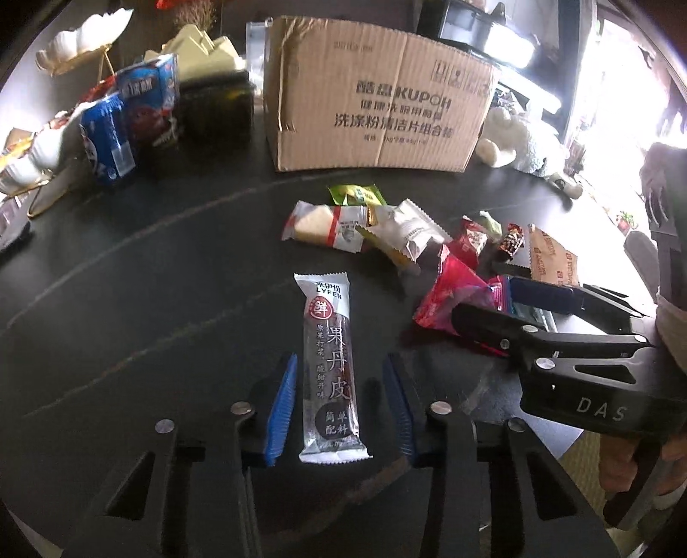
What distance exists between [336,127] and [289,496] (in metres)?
0.27

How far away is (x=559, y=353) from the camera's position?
7.6cm

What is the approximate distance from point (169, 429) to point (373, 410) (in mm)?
95

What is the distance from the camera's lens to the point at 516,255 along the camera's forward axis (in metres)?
0.21

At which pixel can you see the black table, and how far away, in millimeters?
[129, 301], 136 millimeters

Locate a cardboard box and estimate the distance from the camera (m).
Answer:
[378, 99], 0.187 m

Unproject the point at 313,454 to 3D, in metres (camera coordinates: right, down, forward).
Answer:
(-0.012, 0.070, 0.097)

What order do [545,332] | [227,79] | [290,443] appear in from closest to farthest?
[545,332], [290,443], [227,79]

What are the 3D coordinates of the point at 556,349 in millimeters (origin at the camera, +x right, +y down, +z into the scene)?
(86, 23, 77)

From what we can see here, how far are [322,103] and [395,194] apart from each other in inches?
4.27

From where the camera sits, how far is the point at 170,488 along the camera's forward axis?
0.04 m

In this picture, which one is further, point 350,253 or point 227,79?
point 227,79

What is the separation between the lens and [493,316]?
0.374ft

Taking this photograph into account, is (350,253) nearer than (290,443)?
No

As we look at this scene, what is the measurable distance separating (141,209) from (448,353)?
280mm

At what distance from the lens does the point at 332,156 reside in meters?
0.23

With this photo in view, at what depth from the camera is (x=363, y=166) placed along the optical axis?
0.25 metres

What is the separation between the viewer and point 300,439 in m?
0.11

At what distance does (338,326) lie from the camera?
0.13m
